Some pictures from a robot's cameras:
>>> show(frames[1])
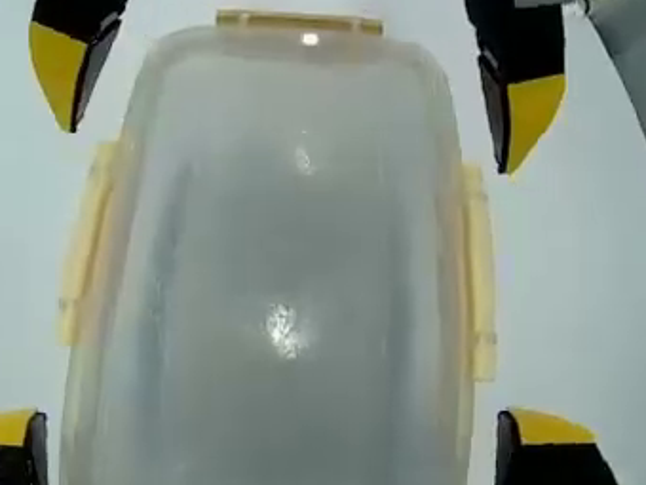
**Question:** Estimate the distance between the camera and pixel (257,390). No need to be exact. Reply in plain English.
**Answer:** From the lens, pixel (257,390) is about 0.15m away.

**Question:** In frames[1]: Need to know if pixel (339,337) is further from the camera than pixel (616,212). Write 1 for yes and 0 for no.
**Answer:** 0

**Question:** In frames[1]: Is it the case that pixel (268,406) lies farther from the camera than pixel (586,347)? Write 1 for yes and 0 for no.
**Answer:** 0

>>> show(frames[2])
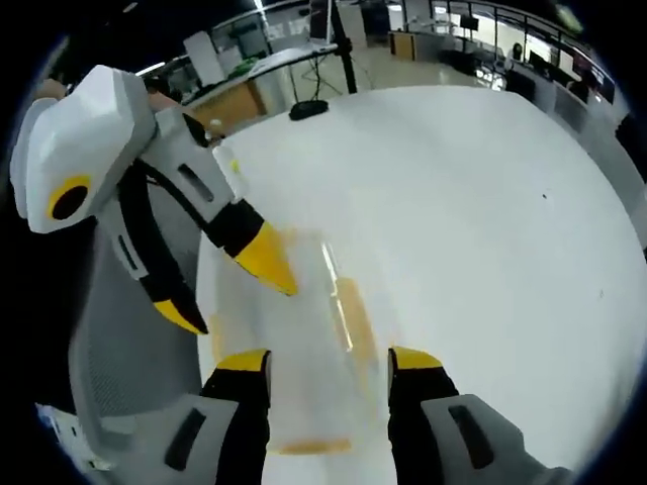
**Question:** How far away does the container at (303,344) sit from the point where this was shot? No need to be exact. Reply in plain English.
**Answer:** The image puts the container at (303,344) at a depth of 0.21m.

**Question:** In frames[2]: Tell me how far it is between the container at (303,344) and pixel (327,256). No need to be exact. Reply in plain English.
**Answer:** The distance from the container at (303,344) to pixel (327,256) is 0.10m.

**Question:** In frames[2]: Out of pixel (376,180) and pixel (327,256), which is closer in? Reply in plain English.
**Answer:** Comparing how far pixel (376,180) and pixel (327,256) are from the camera, the nearer is pixel (327,256).

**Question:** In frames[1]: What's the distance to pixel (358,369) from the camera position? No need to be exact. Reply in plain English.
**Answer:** Pixel (358,369) has a depth from the camera of 0.15m.

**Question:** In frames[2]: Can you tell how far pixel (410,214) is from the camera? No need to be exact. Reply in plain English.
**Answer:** Looking through the camera, pixel (410,214) is about 0.26m away.

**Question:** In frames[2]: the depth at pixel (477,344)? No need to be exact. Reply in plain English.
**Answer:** The estimated depth of pixel (477,344) from the camera is 0.16m.

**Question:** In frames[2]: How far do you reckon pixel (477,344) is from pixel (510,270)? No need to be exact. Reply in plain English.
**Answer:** Going straight from pixel (477,344) to pixel (510,270) covers 0.10m.

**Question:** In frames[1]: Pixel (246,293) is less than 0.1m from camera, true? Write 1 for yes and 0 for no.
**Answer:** 0

